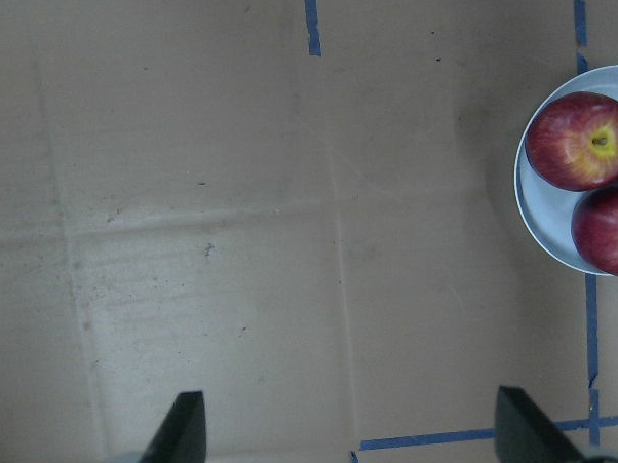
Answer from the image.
[INFO] 3D distance between pixel [487, 204] and pixel [577, 394]: 21 cm
[INFO] est. distance pixel [23, 395] to pixel [37, 161]: 22 cm
[INFO] pixel [23, 395] depth estimate: 46 cm
